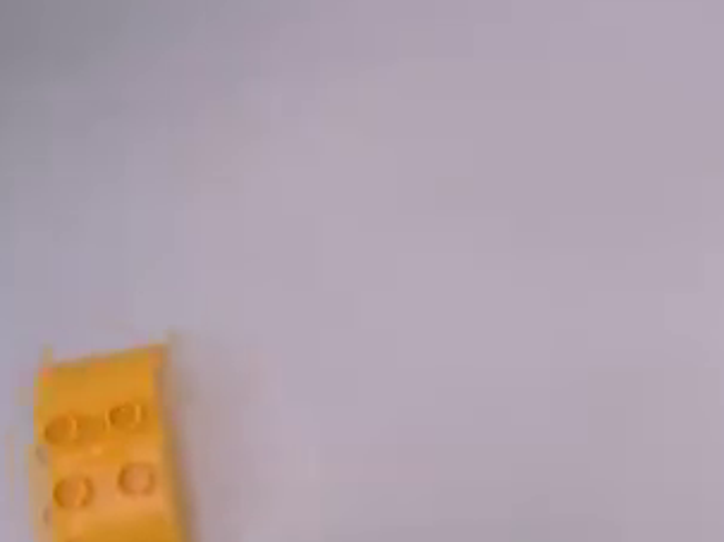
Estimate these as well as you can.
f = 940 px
Prompt: Distance from the spot at pixel (99,500) to the studded small block located at (118,462) (inches)? Tell me briefly.
Response: roughly 0.4 in

Prompt: Who's farther from the camera here, the studded small block located at (118,462) or the spot at pixel (452,25)? Tell me briefly.
Response: The spot at pixel (452,25), I'd say.

Prompt: Can you estimate how far the spot at pixel (452,25) is from the spot at pixel (199,488) (inches)? Answer in a sentence.
Response: It's about 6.5 in.

